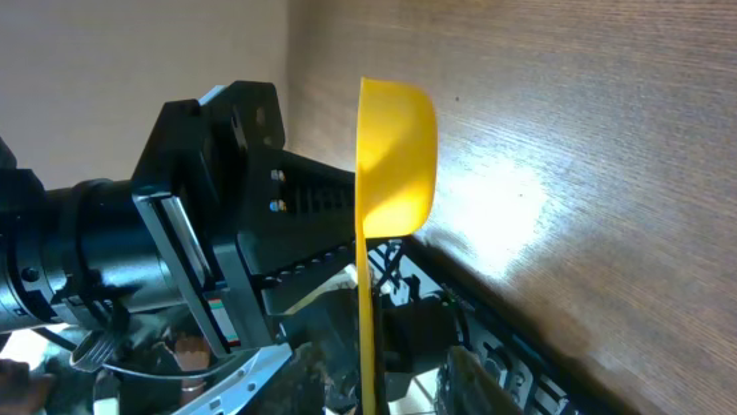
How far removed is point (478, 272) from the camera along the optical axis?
0.397 meters

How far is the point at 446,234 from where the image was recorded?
16.99 inches

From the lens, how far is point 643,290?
259 millimetres

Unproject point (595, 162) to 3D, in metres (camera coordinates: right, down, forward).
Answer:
(0.149, -0.029, 0.276)

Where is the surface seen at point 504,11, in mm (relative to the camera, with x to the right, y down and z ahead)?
(105, -151, 327)

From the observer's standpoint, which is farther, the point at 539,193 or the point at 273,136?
the point at 539,193

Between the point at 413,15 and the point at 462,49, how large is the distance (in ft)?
0.291

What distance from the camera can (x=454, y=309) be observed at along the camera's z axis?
1.248 ft

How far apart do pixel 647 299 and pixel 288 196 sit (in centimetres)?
22.6

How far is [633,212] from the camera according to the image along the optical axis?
258mm

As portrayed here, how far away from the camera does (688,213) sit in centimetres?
23.0

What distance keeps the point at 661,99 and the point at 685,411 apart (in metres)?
0.183

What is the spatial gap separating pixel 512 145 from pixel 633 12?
0.400 feet

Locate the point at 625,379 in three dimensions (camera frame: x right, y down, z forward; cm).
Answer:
(17.1, 11.4, 27.7)

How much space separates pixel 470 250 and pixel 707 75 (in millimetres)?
232

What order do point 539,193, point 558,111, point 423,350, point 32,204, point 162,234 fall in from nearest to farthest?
point 162,234 → point 32,204 → point 558,111 → point 539,193 → point 423,350

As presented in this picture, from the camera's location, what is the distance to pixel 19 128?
0.685 m

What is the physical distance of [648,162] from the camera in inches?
9.67

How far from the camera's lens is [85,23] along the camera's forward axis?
2.163 feet

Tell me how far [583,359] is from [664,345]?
6.4 centimetres

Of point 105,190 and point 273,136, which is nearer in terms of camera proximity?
point 105,190

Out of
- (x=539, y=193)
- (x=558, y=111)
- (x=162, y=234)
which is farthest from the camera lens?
(x=539, y=193)

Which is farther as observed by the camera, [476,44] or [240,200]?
[476,44]
